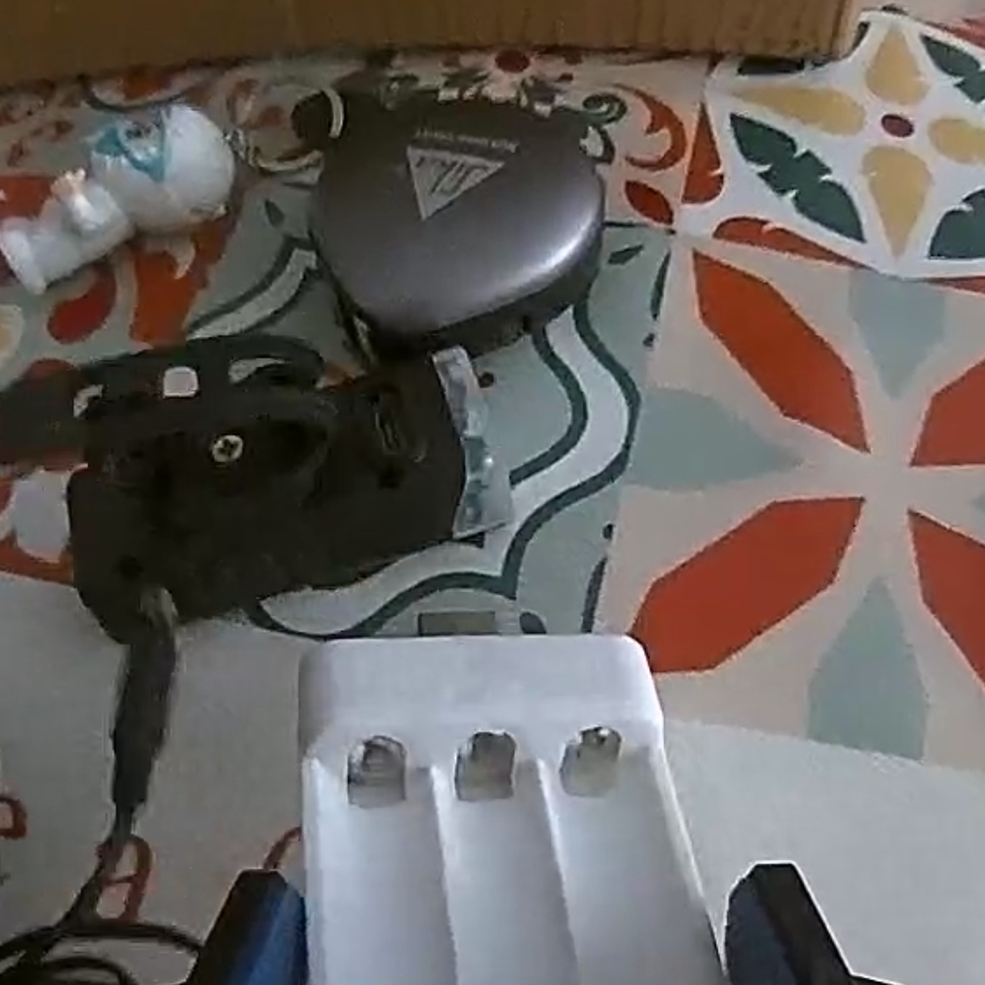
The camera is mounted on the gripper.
Using column numbers that increase to the right, is the column of the black clamp-like mount the bigger number compared with the white three-slot battery charger?
no
If the black clamp-like mount stays put and the white three-slot battery charger is nudged sideways toward it, is the white three-slot battery charger nudged left or right?
left
